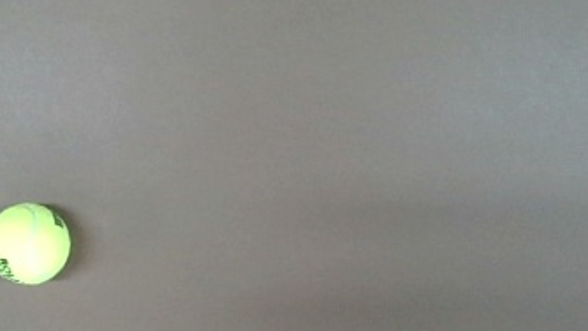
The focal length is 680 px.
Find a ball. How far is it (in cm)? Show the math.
Pixel: (27, 236)
Opposite edges: (28, 203), (28, 284)
Size in pixels = 284 - 203 = 81 px
Real size ~ 6.6 cm
Distance = focal length * real size / size in pixels = 680 * 6.6 / 81 = 55.4 cm
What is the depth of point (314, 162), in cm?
59.4
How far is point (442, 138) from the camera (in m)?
0.59
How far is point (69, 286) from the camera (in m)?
0.61
